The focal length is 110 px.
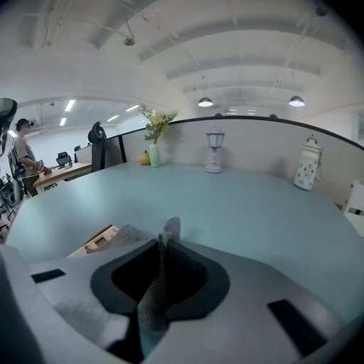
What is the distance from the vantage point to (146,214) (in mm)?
207

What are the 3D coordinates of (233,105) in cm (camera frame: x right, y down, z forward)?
(265.9, -374.8, 458.1)

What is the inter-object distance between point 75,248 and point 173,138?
0.636 m

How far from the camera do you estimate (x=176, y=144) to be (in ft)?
2.031

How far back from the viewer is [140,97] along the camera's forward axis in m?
2.685

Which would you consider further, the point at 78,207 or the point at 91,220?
the point at 78,207

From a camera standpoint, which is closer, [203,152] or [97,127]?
[203,152]

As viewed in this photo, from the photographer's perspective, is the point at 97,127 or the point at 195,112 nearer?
the point at 97,127

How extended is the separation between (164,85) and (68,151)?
521.8 centimetres

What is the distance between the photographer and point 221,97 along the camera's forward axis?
14.932 ft

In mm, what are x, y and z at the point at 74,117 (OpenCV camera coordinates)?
(-4525, -2935, 2897)

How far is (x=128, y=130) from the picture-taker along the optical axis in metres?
5.312

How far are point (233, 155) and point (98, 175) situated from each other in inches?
28.93

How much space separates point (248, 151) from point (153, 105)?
12.908 feet

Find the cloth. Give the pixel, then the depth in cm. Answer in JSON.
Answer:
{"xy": [121, 236], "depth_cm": 12.5}

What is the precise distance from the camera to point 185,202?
253mm

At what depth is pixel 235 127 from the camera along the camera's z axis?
0.458 metres

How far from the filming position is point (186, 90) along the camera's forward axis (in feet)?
13.974
